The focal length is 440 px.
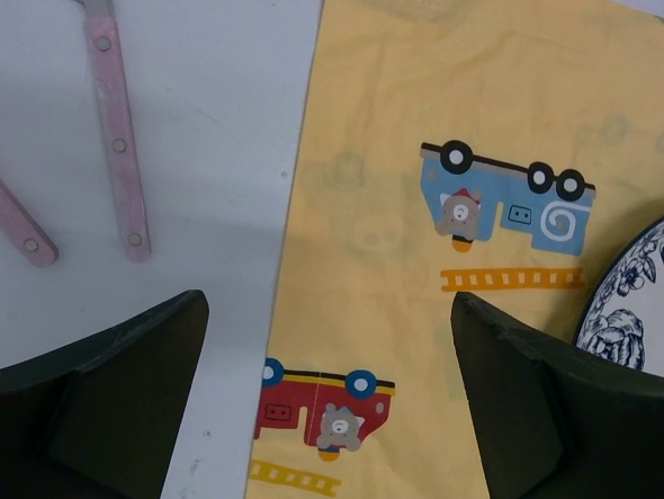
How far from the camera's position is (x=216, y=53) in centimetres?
21.7

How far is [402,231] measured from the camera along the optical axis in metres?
0.25

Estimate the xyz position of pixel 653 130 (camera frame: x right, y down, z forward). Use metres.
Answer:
(0.196, -0.073, 0.260)

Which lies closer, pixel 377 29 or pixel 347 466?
pixel 377 29

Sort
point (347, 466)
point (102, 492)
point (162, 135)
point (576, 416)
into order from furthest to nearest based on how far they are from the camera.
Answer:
point (347, 466) > point (162, 135) > point (102, 492) > point (576, 416)

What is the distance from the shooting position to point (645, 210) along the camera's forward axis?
10.56 inches

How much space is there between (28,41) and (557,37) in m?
0.27

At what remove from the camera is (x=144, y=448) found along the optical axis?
0.11m

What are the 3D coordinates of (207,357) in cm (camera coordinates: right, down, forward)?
(-6.8, 5.9, 24.2)

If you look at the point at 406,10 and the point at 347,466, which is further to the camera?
the point at 347,466

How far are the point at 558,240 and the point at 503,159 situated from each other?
62 millimetres

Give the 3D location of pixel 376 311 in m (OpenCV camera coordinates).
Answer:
(0.026, 0.036, 0.252)

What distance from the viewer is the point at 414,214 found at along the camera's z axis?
0.25 metres

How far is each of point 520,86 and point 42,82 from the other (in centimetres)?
24.5

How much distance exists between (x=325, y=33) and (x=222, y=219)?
109mm

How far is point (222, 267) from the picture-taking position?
235 millimetres

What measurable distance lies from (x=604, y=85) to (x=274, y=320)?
23.5 centimetres

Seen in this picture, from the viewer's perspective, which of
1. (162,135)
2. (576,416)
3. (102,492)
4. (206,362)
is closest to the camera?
(576,416)

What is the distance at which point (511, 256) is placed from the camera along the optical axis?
259mm

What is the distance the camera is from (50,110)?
0.21 meters

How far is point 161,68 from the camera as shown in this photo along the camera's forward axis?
0.21 metres

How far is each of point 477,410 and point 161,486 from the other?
3.47 inches
